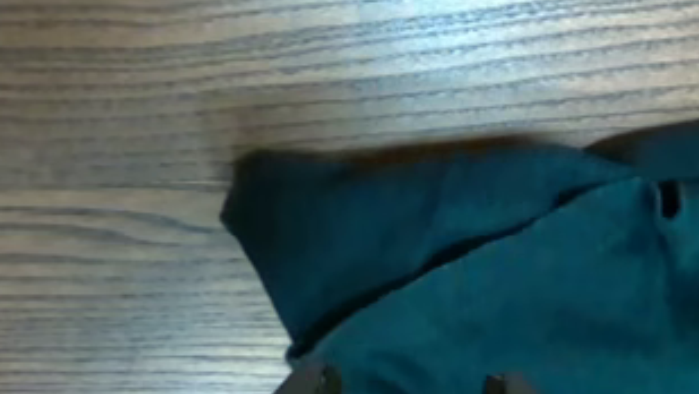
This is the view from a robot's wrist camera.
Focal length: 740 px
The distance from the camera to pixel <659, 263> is 238 mm.
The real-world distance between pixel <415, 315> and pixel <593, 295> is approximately 60 mm.
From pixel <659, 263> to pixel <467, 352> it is 70 mm.
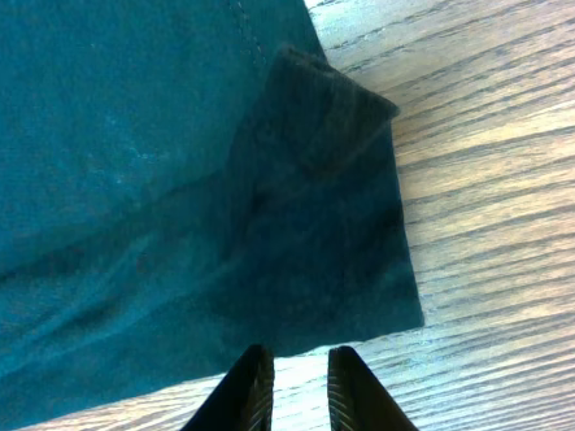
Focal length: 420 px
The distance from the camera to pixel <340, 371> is 80 mm.
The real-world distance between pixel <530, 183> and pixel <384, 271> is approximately 55 mm.
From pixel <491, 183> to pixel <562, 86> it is 35 mm.
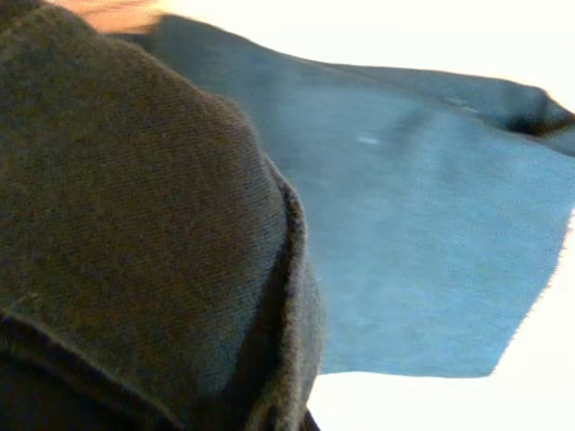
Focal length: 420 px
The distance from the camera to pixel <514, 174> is 219 mm.
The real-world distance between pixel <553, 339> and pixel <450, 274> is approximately 88 mm.
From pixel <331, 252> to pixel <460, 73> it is 99 mm.
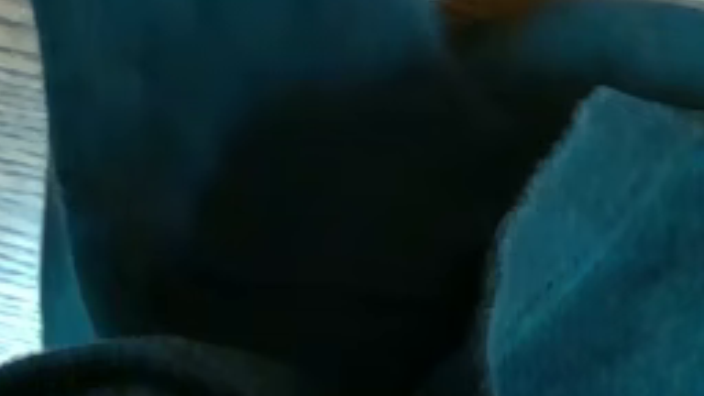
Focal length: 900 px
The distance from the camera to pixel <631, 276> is 229 mm.
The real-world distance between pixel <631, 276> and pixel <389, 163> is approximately 70 mm.
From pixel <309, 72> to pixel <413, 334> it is 70 mm.
